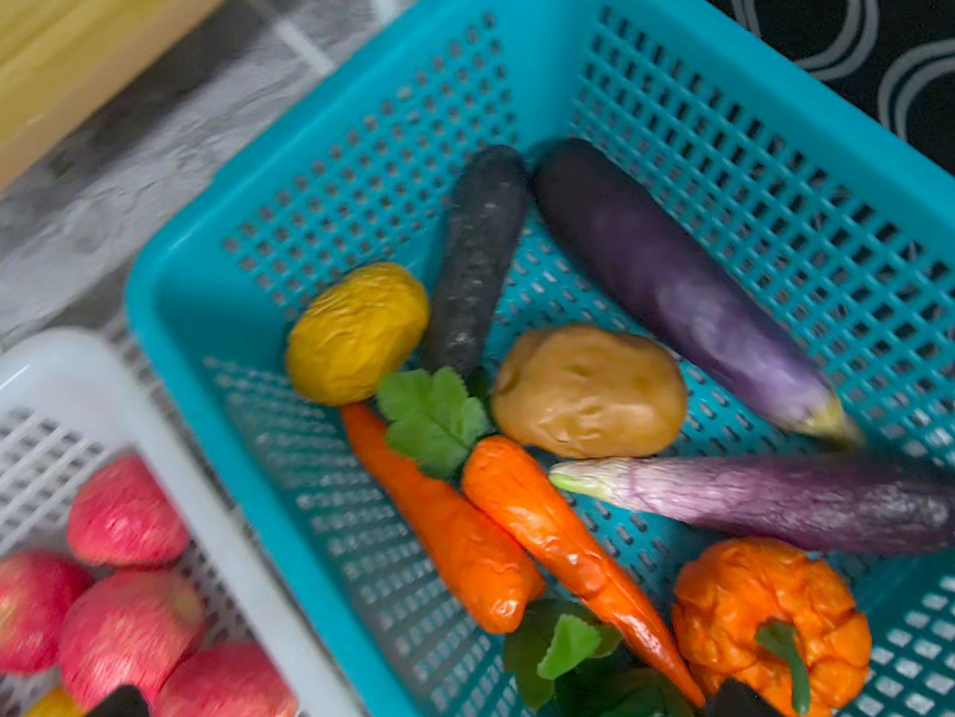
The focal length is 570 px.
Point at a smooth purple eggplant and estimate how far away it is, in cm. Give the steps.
Position in the image: (650, 265)
Edge pixels: (545, 159), (818, 436)
Span in pixels = sqrt((818 - 545)^2 + (436 - 159)^2) = 389 px
True span ≈ 18.4 cm
Depth = focal length * true span / span in pixels = 570 * 18.4 / 389 = 27.0 cm
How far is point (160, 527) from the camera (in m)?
0.274
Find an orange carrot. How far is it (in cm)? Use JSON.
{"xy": [508, 488], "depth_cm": 26.4}
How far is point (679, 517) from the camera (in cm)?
26.0
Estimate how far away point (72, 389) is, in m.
0.255
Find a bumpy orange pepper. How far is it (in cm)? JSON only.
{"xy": [769, 620], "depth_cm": 22.0}
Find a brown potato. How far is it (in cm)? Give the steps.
Position in the image: (588, 386)
Edge pixels: (498, 374), (685, 416)
Span in pixels = sqrt((685 - 498)^2 + (416 - 374)^2) = 192 px
True span ≈ 8.4 cm
Depth = focal length * true span / span in pixels = 570 * 8.4 / 192 = 24.9 cm
